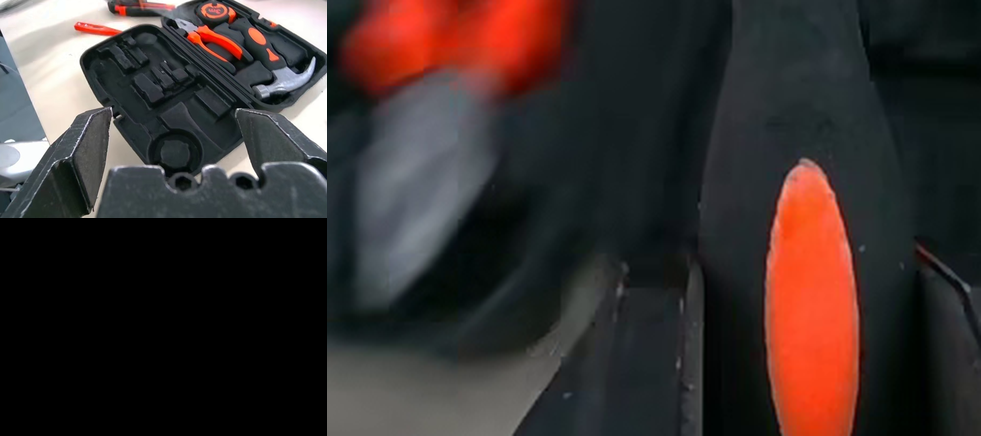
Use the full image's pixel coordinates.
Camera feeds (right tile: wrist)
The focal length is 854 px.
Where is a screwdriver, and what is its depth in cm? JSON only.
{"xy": [797, 306], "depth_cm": 7.7}
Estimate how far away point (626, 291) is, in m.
0.074
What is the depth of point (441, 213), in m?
0.173
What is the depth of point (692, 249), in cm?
8.5
